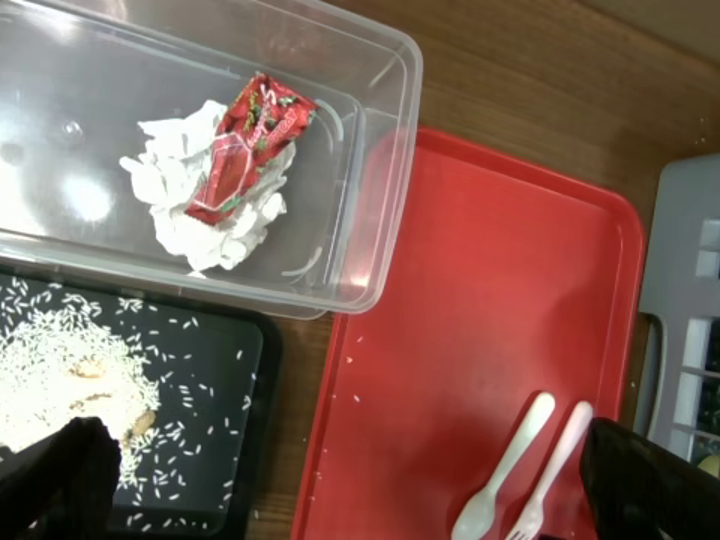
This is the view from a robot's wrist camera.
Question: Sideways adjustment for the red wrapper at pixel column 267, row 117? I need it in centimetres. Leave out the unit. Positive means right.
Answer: -6.1

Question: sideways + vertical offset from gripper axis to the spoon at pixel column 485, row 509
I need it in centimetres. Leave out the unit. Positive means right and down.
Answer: (11.9, 30.2)

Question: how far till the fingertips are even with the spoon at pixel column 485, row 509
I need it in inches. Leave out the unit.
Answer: 8.6

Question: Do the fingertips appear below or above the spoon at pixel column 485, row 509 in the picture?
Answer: above

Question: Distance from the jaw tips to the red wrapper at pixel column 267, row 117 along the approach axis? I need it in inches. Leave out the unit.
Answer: 12.1

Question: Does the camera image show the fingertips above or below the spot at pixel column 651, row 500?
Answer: above

